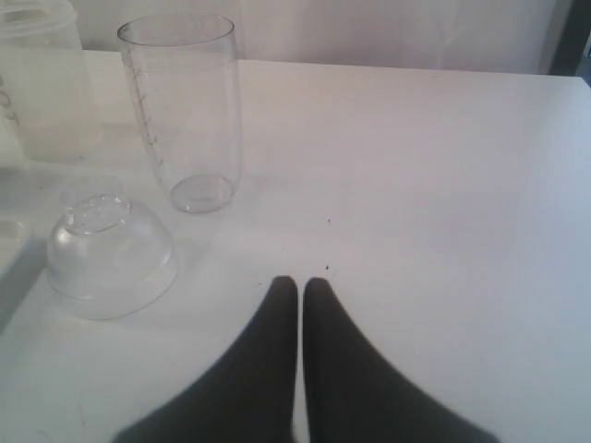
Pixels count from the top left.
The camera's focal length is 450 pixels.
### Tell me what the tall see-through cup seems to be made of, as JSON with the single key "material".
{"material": "clear plastic"}

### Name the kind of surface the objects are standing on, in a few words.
a smooth white tabletop

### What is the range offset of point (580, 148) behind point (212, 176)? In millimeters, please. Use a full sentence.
The depth offset of point (580, 148) relative to point (212, 176) is 105 mm.

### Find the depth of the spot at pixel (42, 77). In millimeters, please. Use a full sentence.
The spot at pixel (42, 77) sits 437 mm from the camera.

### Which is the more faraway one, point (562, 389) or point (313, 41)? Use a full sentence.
Out of point (562, 389) and point (313, 41), the one further from the camera is point (313, 41).

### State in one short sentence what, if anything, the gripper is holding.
The gripper isn't holding anything.

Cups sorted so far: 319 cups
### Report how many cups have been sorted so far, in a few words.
319 cups

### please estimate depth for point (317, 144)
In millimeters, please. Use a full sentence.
Seen from the camera, point (317, 144) lies at a depth of 510 mm.

